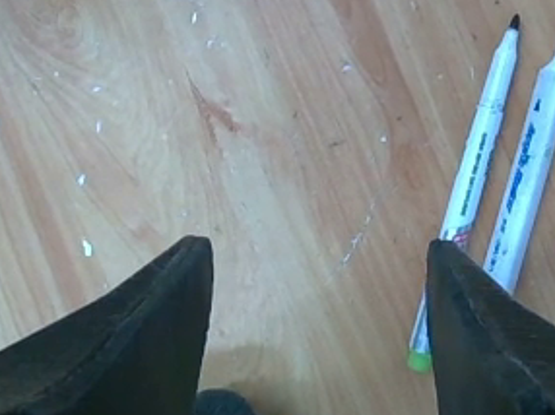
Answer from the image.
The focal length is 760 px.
(1) what depth is point x=33, y=156 at
(Unit: m)
Solution: Roughly 0.294 m.
(2) distance camera point x=92, y=31
(Unit: m)
Solution: Roughly 0.284 m.
(3) How far does point x=321, y=320 sit from point x=462, y=268, in m?
Solution: Roughly 0.170 m.
